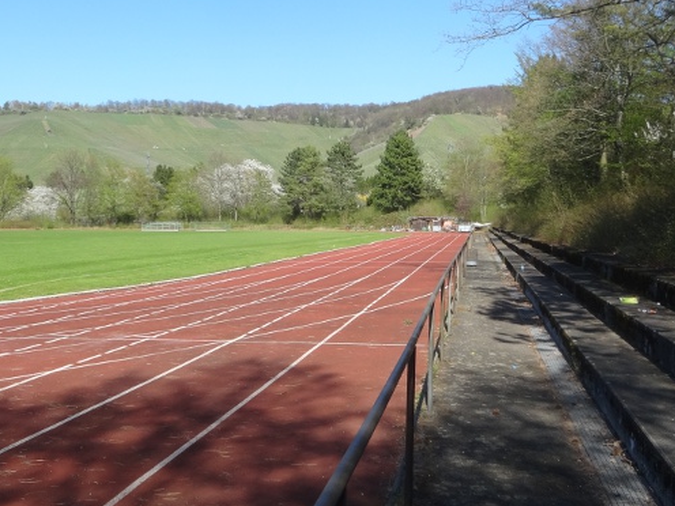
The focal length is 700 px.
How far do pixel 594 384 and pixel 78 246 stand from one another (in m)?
41.3

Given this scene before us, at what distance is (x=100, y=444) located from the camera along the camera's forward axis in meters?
5.57

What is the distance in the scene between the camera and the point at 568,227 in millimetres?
23485

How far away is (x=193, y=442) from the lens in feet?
18.2

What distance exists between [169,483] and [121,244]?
44244 millimetres

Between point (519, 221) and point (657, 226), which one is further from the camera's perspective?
point (519, 221)

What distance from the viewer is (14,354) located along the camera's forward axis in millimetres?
9573

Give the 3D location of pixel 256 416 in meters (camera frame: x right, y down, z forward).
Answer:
(-0.74, 1.50, 6.32)

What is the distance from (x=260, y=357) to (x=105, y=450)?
12.7 feet

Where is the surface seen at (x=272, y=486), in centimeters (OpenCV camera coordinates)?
(-43, 155, 460)

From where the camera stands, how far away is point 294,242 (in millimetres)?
49969

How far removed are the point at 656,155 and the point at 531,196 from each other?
717 inches

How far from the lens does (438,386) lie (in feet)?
21.9

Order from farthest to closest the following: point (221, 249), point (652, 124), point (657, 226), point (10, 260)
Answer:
point (221, 249)
point (10, 260)
point (652, 124)
point (657, 226)

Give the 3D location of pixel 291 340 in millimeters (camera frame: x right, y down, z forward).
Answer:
(-692, 1331, 10502)

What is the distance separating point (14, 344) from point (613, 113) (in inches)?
823

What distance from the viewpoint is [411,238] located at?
5943cm

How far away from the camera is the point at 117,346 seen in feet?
33.2

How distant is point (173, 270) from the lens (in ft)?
82.6

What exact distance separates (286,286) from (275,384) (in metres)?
11.9

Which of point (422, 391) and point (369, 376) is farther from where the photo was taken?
point (369, 376)

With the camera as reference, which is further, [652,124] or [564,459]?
[652,124]

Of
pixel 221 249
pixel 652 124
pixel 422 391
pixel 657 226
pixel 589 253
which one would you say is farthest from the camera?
pixel 221 249
